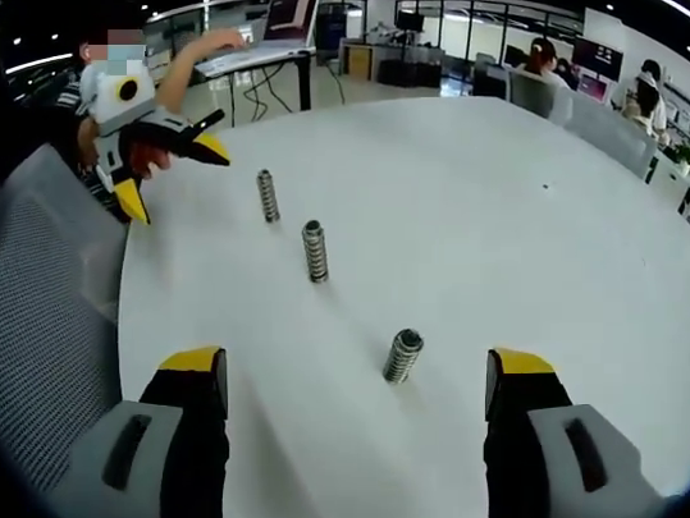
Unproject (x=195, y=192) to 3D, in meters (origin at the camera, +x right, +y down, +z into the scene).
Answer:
(-0.213, -0.090, 0.334)

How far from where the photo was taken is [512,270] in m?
0.231

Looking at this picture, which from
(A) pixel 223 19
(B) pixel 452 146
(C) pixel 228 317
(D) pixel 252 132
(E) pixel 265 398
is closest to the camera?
(E) pixel 265 398

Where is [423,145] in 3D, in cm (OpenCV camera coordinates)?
(13.8, -19.8, 43.3)

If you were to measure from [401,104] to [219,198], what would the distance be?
54.7cm

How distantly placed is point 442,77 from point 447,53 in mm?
741

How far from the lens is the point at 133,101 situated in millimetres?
186

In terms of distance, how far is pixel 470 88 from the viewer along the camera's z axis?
350.4cm

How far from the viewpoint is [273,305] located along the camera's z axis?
21.1 cm

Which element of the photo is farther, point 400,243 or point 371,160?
point 371,160

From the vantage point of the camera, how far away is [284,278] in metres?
0.230

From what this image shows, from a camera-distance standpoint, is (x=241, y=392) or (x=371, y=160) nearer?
(x=241, y=392)

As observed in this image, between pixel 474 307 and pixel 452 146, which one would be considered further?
pixel 452 146

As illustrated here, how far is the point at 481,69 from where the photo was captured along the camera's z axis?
125.82 inches

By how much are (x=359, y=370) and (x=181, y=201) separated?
31.7 centimetres

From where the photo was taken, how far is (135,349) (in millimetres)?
171

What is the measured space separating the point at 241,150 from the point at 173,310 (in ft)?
1.068

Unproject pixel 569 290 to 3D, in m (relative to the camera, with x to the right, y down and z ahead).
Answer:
(0.229, 0.039, 0.208)

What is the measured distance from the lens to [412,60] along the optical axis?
365.9 cm

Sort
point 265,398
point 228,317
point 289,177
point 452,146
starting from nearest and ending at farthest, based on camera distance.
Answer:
point 265,398, point 228,317, point 289,177, point 452,146

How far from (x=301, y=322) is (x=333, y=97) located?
358.8cm

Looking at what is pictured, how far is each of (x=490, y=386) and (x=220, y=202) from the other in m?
0.334

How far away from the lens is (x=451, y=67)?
388.2 centimetres
